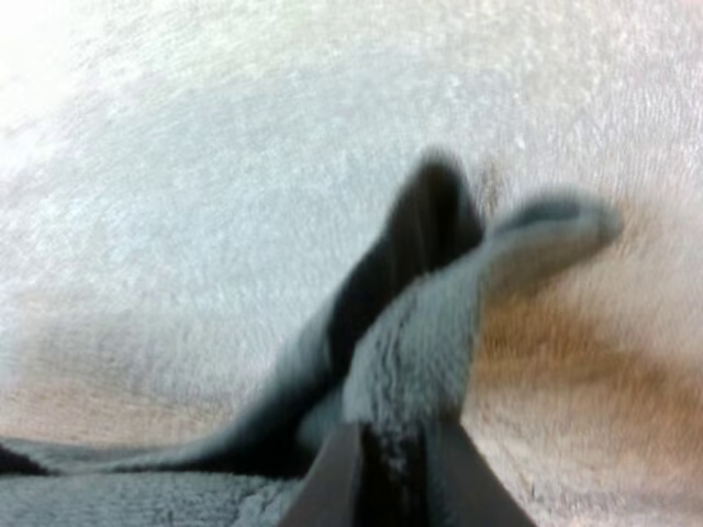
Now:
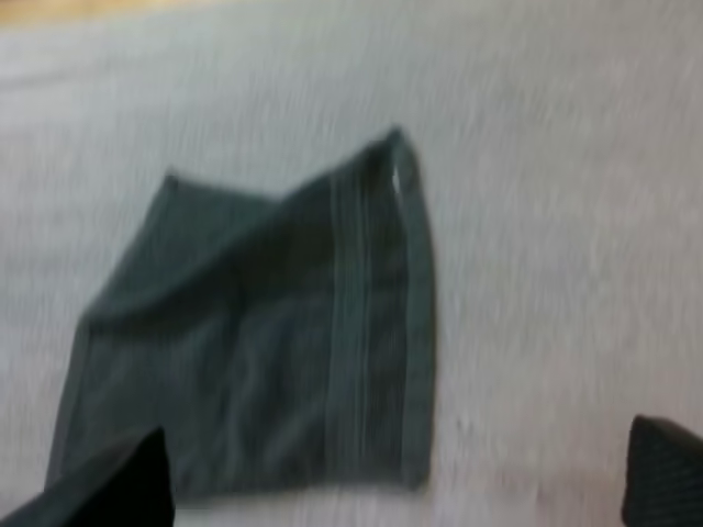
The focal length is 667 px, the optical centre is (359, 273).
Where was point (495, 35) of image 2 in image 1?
out of view
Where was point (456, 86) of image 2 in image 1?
out of view
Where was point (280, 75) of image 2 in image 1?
out of view
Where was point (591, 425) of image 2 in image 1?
out of view
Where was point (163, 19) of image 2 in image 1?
out of view
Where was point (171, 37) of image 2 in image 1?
out of view
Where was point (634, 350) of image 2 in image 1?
out of view
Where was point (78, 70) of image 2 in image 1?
out of view
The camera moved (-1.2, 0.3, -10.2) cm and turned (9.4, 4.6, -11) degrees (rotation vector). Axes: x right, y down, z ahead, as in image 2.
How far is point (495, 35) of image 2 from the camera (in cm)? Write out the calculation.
Match in image 1: out of view, so can't triangulate
Depth ~ 48.5 cm
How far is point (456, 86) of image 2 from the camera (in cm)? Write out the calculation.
Match in image 1: out of view, so can't triangulate
Depth ~ 47.7 cm
